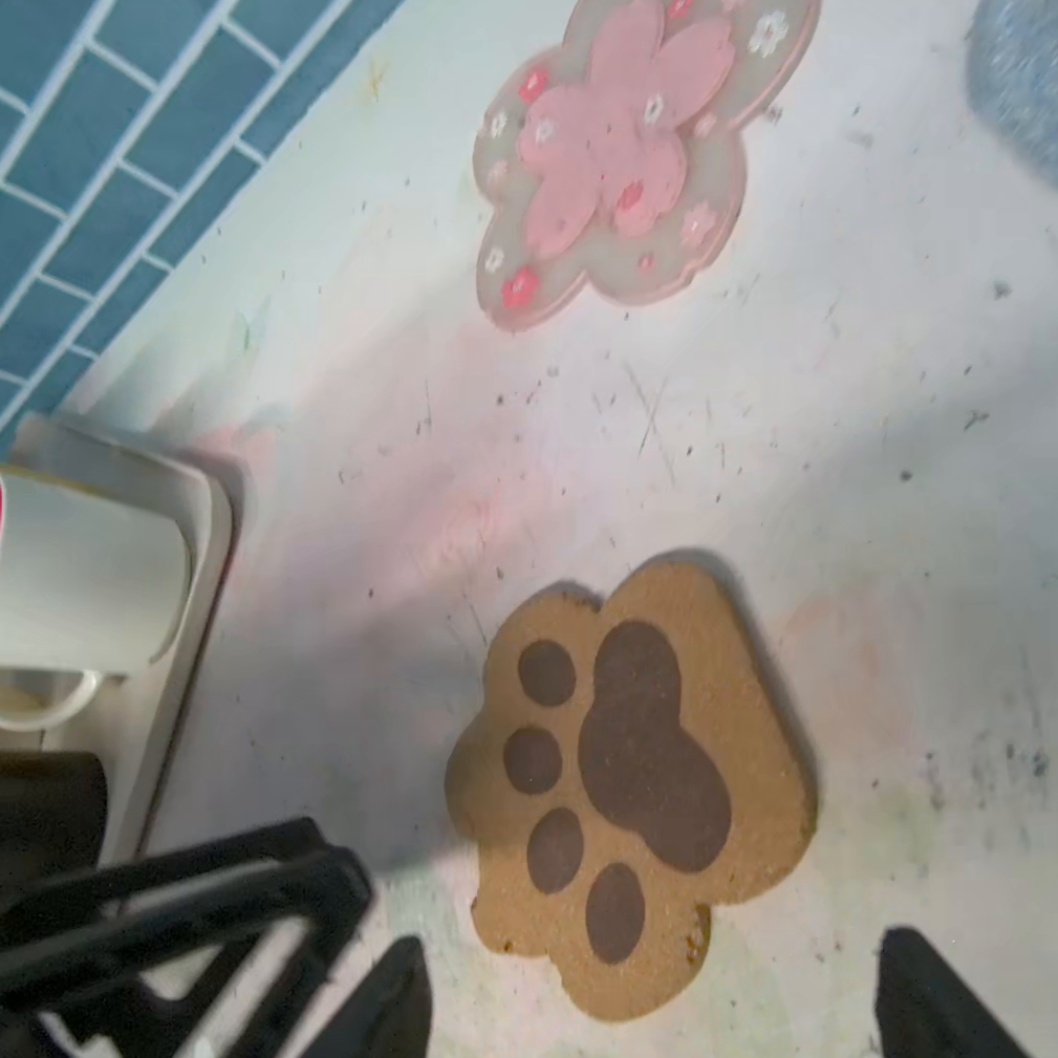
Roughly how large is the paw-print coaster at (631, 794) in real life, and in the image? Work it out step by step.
True span: about 11.8 cm
Opposite edges: (530, 600), (696, 971)
Span in pixels = sqrt((696 - 530)^2 + (971 - 600)^2) = 406 px
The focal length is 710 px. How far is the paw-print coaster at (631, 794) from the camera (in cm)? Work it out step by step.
Distance from the camera = focal length * true span / span in pixels = 710 * 11.8 / 406 = 20.6 cm
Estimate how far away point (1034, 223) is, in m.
0.179
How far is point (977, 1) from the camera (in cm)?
20.0
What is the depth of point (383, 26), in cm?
43.8
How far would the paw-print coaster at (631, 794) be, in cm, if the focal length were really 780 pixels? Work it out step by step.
Distance from the camera = focal length * true span / span in pixels = 780 * 11.8 / 406 = 22.7 cm
